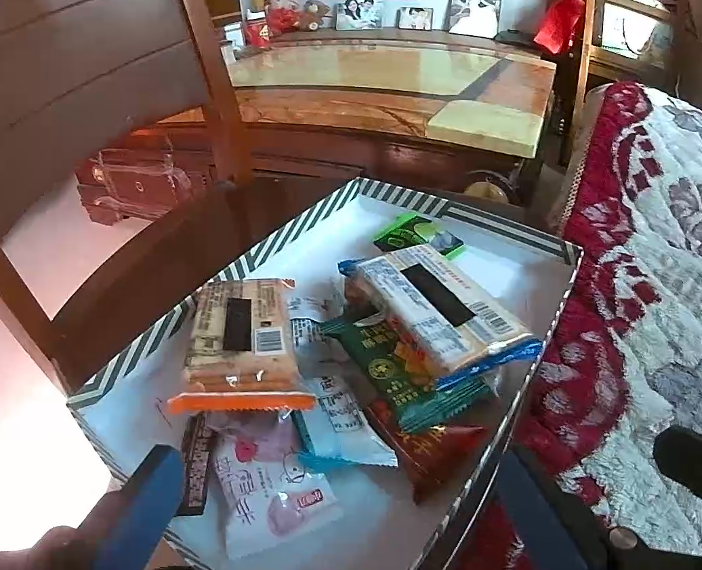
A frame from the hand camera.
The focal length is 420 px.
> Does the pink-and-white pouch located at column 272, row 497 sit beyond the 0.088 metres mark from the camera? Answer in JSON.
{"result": true}
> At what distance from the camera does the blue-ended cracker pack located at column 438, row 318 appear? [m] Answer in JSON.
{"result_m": 0.217}
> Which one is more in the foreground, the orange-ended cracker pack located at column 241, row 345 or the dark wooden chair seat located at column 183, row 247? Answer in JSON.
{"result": "orange-ended cracker pack"}
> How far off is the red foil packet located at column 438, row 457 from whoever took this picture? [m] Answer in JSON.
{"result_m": 0.188}
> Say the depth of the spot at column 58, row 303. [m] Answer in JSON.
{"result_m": 1.042}
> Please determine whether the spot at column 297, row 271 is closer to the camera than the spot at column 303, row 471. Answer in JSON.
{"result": false}
